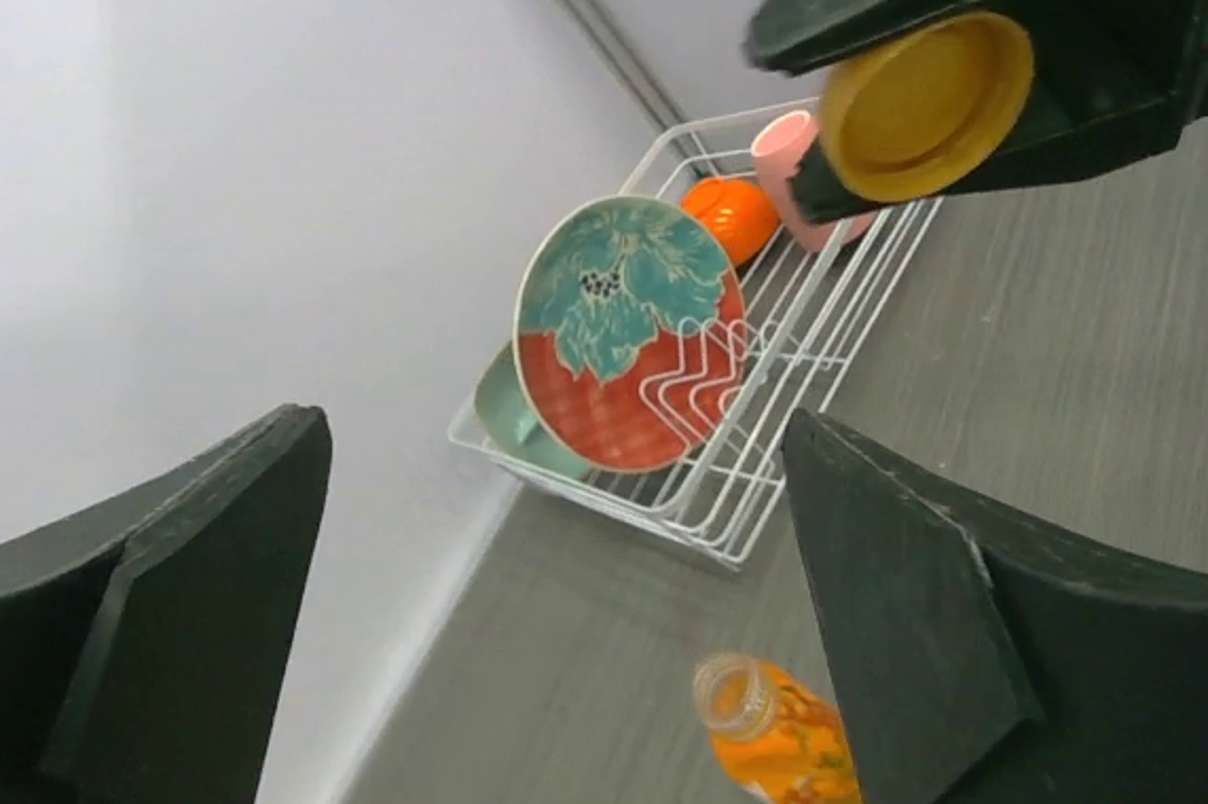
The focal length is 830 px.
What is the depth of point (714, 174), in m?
1.02
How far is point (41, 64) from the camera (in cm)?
61.5
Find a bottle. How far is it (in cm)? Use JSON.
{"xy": [777, 741], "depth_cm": 39.8}
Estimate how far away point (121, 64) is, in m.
0.65
